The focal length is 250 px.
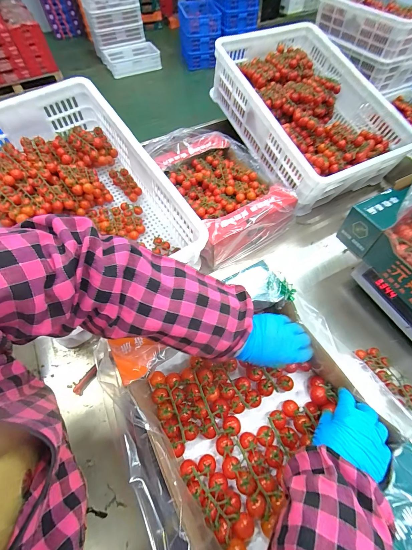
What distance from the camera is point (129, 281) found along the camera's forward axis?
0.282m

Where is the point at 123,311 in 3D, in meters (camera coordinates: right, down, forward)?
(-0.094, 0.042, 0.289)

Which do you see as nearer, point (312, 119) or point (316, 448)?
point (316, 448)

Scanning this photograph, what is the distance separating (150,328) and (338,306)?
53.0 cm

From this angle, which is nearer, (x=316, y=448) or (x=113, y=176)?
(x=316, y=448)

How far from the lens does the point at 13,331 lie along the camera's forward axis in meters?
0.240

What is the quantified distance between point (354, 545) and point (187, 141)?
0.868m

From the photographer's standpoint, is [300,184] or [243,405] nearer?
[243,405]

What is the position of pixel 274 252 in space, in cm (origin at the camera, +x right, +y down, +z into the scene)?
(19.4, -6.5, 71.6)

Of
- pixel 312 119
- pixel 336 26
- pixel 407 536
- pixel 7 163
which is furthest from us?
pixel 336 26

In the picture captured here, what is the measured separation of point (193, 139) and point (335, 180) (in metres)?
0.442

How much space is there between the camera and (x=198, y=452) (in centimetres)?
38.1

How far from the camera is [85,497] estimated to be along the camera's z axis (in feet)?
0.862

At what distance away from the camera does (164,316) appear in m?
0.289

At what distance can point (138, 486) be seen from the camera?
0.332 metres

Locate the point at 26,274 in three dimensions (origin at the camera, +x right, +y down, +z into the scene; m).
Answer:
(-0.153, -0.001, 0.215)

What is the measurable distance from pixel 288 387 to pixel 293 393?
1.8 cm

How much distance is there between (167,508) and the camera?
1.034ft

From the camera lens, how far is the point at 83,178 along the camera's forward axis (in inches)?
25.73

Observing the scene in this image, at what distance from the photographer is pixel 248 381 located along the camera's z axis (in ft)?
1.369

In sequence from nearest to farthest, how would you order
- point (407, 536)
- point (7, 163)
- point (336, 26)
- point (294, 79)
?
point (407, 536)
point (7, 163)
point (294, 79)
point (336, 26)

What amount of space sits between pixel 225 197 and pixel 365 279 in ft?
1.368

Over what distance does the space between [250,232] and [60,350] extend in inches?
21.21
